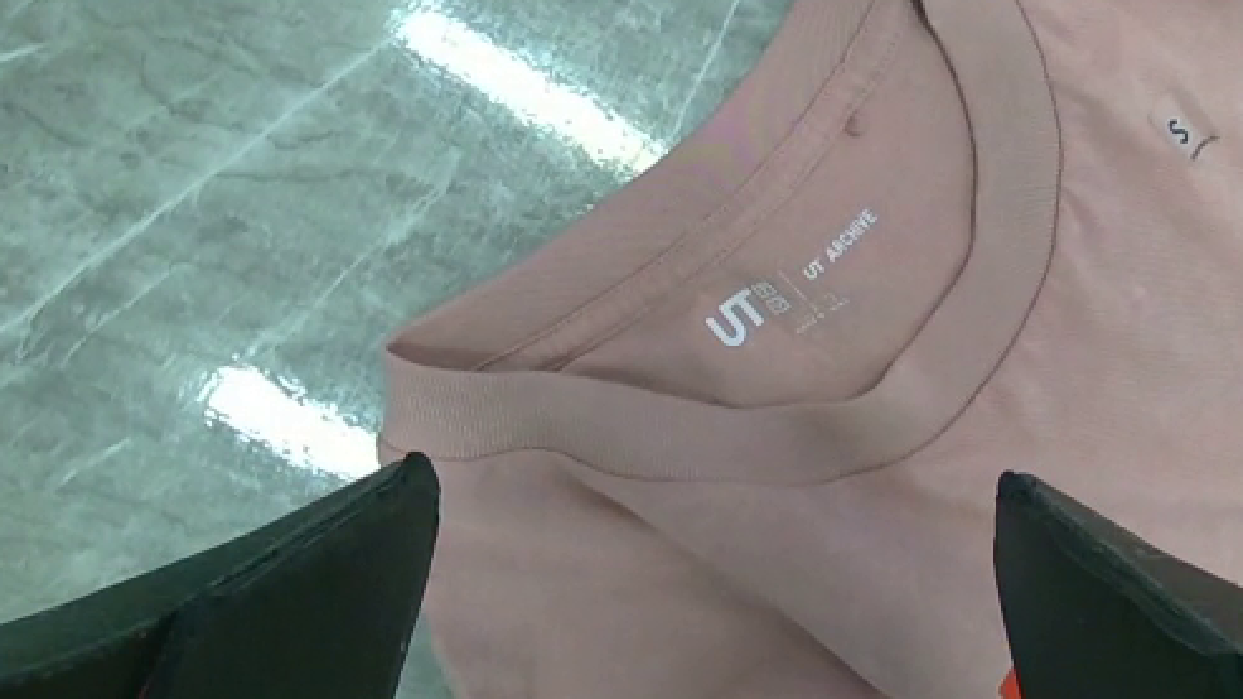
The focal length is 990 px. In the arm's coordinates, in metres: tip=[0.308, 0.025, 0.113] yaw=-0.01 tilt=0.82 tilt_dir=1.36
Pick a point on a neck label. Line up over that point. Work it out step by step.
Neck label: at (785, 286)
Spot straight below the gripper: (648, 408)
Offset right in the image: about 0.034 m
Offset up in the image: about 0.030 m
Image right, in the arm's axes = (cos(yaw), sin(yaw)) = (cos(-0.01), sin(-0.01)) = (1.000, -0.010)
Image up, in the arm's axes = (-sin(yaw), cos(yaw)) = (0.010, 1.000)
Move = offset right * image right + offset up * image up = 0.034 * (1.000, -0.010) + 0.030 * (0.010, 1.000) = (0.034, 0.030) m
New position = tip + move = (0.308, 0.025) + (0.034, 0.030) = (0.342, 0.055) m
Length of the move = sqrt(0.034^2 + 0.030^2) = 0.045 m
Lined up to begin with (within 0.02 m)? 0.045 >= 0.02, so no
